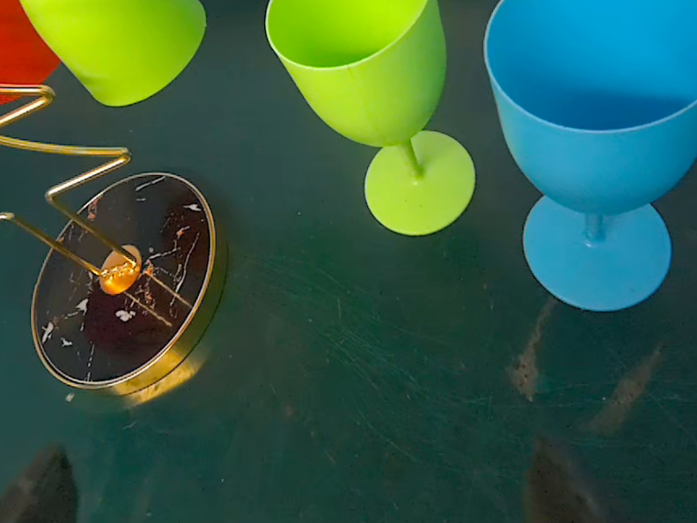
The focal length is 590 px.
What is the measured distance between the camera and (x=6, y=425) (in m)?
0.43

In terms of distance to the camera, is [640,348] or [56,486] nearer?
[56,486]

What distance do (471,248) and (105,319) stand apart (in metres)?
0.25

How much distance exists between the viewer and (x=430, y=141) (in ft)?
1.35

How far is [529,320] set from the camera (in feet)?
1.16

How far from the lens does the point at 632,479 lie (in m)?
0.32

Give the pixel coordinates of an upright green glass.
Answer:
[363,40]

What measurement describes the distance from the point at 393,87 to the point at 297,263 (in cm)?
16.9

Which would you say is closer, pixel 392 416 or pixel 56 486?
pixel 56 486

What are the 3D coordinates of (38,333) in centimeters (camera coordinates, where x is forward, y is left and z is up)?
(43.0, 22.7, -4.7)

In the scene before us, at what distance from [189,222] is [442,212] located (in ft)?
0.59

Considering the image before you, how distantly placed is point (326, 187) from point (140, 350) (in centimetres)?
16.4

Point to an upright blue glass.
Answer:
(608,87)

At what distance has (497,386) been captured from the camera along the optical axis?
1.138ft

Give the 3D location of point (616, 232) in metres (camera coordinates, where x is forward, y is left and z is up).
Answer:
(0.353, -0.148, 0.019)

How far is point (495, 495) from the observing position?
329 mm

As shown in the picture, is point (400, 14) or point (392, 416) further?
point (392, 416)

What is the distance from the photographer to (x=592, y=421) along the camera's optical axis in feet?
1.08

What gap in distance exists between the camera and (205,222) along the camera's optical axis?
1.390 feet
